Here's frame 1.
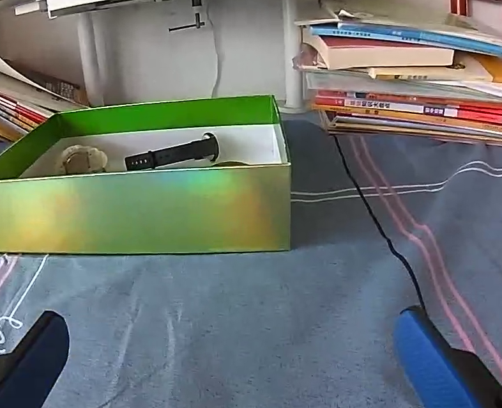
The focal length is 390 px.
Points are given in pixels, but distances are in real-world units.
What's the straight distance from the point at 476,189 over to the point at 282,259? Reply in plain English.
They're about 23.0 centimetres apart.

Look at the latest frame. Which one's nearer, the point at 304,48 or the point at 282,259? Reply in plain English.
The nearer one is the point at 282,259.

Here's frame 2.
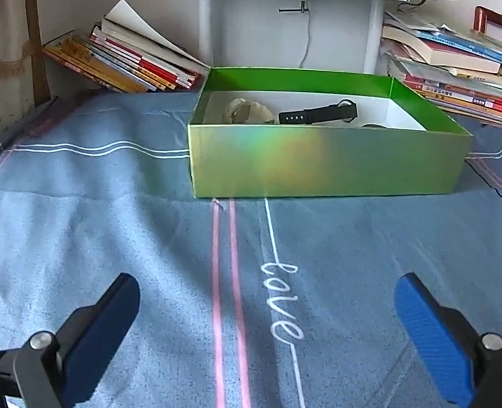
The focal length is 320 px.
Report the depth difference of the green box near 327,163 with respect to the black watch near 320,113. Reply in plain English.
That's about -13.9 centimetres.

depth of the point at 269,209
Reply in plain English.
That's 28.0 centimetres.

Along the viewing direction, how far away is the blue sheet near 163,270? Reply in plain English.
Depth: 21.9 centimetres.

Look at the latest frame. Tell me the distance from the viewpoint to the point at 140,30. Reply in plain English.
Roughly 44.6 centimetres.

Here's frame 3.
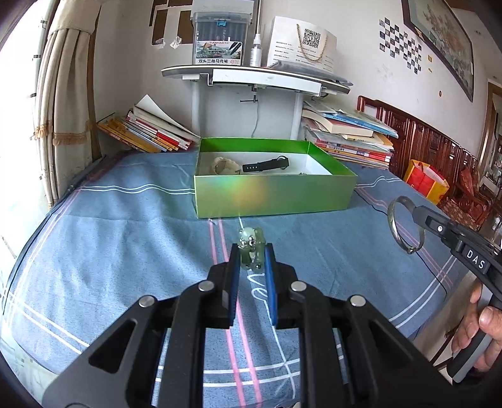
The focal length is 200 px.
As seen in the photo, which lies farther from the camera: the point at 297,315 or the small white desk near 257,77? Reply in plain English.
The small white desk near 257,77 sits farther back.

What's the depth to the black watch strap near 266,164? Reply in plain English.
The depth is 44.3 centimetres.

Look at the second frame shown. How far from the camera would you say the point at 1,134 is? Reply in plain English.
Close to 36.9 centimetres.

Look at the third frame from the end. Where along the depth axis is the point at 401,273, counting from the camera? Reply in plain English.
Roughly 26.9 centimetres.

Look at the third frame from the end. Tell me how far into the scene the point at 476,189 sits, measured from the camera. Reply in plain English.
It's about 36.5 centimetres away.

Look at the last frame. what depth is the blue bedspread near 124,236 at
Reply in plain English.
Roughly 24.1 centimetres.

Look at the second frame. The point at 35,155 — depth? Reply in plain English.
35.4 centimetres from the camera.

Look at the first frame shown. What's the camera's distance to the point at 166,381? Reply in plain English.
It's about 20.2 centimetres away.

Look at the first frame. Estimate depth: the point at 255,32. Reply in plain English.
Approximately 65.1 centimetres.

